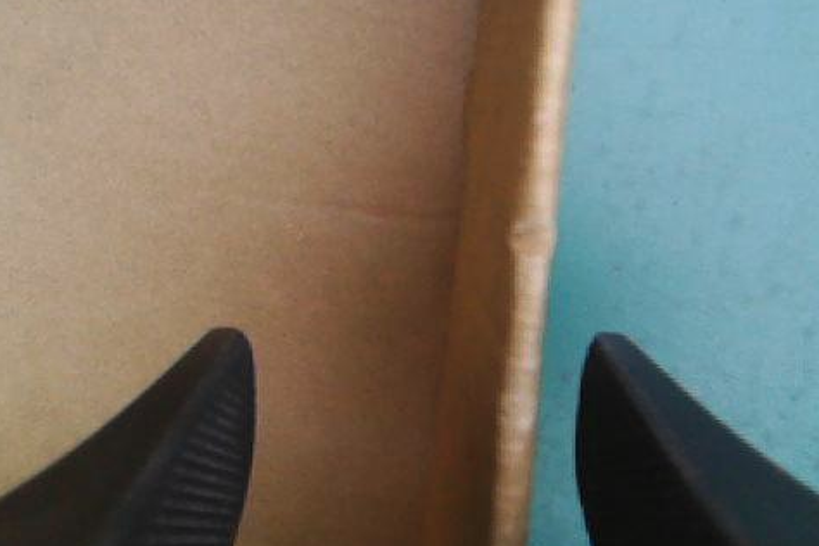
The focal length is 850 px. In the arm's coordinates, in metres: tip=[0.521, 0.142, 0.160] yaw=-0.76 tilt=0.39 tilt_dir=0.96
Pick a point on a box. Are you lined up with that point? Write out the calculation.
Box: pixel (209, 59)
Going straight down, the gripper lands at: (429, 320)
Offset right in the image ≈ -0.050 m
Offset up in the image ≈ 0.057 m
Image right, in the arm's axes = (cos(yaw), sin(yaw)) = (cos(-0.76), sin(-0.76)) = (0.725, -0.689)
Image up, in the arm's axes = (-sin(yaw), cos(yaw)) = (0.689, 0.725)
Move = offset right × image right + offset up × image up = -0.050 × (0.725, -0.689) + 0.057 × (0.689, 0.725) = (0.003, 0.076) m
New position = tip + move = (0.521, 0.142) + (0.003, 0.076) = (0.524, 0.218) m
Distance to move = √(0.003² + 0.076²) = 0.076 m
Lined up (within 0.02 m)? 0.076 ≥ 0.02, so no
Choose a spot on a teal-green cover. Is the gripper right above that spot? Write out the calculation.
Teal-green cover: pixel (762, 173)
Going straight down, the gripper lands at: (429, 320)
Offset right in the image ≈ 0.072 m
Offset up in the image ≈ 0.034 m
Image right, in the arm's axes = (cos(yaw), sin(yaw)) = (cos(-0.76), sin(-0.76)) = (0.725, -0.689)
Image up, in the arm's axes = (-sin(yaw), cos(yaw)) = (0.689, 0.725)
Move = offset right × image right + offset up × image up = 0.072 × (0.725, -0.689) + 0.034 × (0.689, 0.725) = (0.076, -0.025) m
New position = tip + move = (0.521, 0.142) + (0.076, -0.025) = (0.597, 0.117) m
Distance to move = √(0.076² + (-0.025)²) = 0.080 m
Lined up (within 0.02 m)? 0.080 ≥ 0.02, so no
